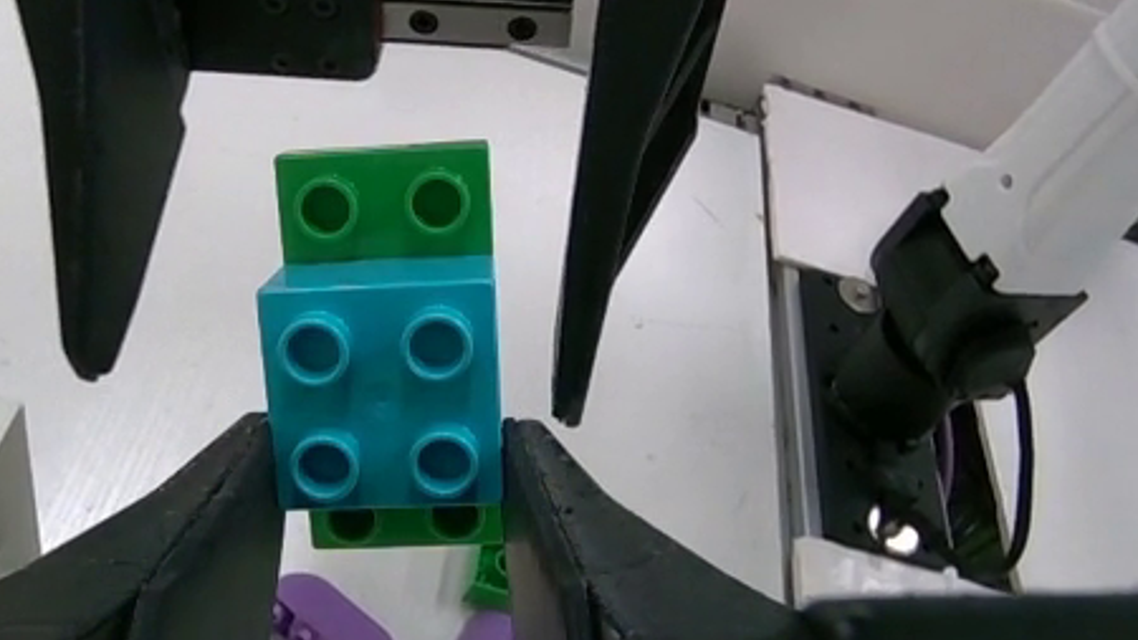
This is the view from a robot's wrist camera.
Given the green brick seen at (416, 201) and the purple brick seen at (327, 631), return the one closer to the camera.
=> The green brick
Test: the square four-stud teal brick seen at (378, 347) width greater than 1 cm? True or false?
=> True
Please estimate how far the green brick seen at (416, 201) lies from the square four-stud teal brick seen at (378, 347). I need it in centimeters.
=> Approx. 2.6 cm
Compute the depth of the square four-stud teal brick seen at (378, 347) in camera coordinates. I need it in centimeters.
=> Approx. 13.3 cm
